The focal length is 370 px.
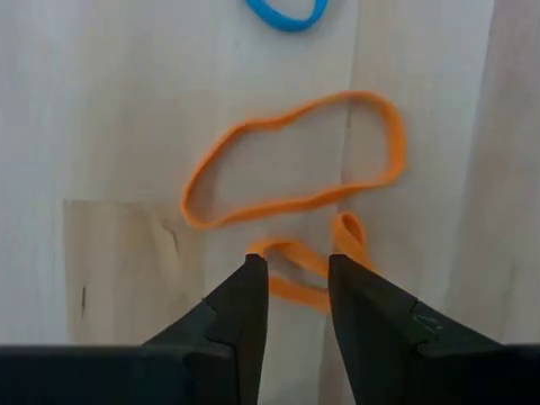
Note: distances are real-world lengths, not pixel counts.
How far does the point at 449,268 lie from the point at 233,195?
0.084 meters

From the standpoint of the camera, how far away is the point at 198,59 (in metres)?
0.108

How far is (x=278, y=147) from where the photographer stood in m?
0.116

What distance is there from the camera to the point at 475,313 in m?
0.140

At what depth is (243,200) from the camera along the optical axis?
11.8 centimetres

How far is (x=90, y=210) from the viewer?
0.363 feet

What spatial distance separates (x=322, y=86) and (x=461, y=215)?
2.72 inches

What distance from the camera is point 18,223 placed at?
0.108 meters

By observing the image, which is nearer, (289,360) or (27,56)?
(27,56)

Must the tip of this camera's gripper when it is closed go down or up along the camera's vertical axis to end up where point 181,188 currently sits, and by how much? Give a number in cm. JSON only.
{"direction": "up", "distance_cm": 2.5}

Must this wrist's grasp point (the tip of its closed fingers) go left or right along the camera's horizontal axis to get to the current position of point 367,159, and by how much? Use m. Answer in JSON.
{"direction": "right", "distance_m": 0.023}

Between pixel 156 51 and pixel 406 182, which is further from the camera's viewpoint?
pixel 406 182

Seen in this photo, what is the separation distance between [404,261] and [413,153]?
0.126 feet

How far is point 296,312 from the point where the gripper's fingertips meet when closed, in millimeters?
26

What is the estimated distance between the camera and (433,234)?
131mm

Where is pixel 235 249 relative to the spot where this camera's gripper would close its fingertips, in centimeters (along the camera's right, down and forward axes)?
(-2.0, -0.5, 1.1)

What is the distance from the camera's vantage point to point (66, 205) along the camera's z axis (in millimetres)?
109

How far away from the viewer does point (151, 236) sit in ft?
0.378

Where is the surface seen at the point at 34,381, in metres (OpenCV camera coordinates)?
(-0.023, 0.018, 0.035)

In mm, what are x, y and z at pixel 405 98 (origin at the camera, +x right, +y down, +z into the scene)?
(44, -34, 120)

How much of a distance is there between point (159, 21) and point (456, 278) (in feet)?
0.437

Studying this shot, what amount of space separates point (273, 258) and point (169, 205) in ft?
0.126

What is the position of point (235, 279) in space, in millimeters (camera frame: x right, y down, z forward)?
(-8, 18, 86)

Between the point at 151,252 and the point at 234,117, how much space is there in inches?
1.98

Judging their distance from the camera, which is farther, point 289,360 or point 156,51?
point 289,360
